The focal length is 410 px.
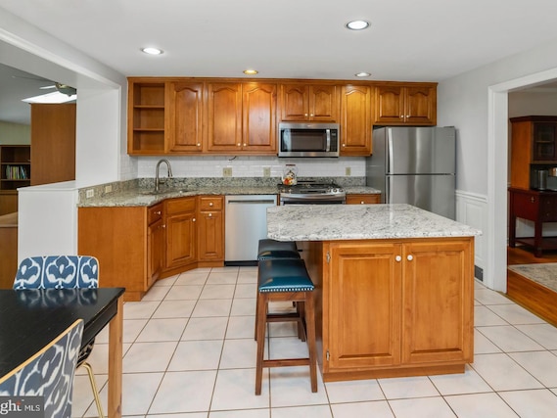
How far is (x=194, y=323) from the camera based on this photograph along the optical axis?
3.11m

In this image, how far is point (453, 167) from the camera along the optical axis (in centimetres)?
441

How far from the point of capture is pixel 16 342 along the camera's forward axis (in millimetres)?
1147

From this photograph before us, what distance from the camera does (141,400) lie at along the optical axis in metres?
2.10

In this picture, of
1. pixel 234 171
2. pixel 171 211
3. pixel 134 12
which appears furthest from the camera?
pixel 234 171

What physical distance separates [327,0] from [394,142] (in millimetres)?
2227

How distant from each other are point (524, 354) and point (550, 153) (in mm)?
3917

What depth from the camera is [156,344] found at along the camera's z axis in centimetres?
276

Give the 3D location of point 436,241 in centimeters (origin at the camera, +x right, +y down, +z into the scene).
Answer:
(84, 17, 216)

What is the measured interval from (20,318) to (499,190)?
377cm

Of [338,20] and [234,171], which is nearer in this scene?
[338,20]

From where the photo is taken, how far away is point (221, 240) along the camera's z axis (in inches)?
183

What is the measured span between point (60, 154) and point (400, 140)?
12.6 feet

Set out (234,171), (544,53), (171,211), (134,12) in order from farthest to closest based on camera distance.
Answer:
(234,171) > (171,211) > (544,53) > (134,12)

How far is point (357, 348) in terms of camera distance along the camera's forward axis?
2.17 m

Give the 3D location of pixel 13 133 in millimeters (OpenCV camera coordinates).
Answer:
(-5499, -1564, 8664)

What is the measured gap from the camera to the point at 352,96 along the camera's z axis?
15.6ft

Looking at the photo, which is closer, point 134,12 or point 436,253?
point 436,253

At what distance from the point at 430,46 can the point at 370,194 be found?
1.75 metres

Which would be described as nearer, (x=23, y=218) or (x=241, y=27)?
(x=241, y=27)

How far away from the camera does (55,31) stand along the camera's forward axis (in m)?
2.96

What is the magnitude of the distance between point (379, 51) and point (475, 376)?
258 centimetres

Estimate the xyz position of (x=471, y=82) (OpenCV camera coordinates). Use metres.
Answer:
(1.95, -1.28, 4.10)
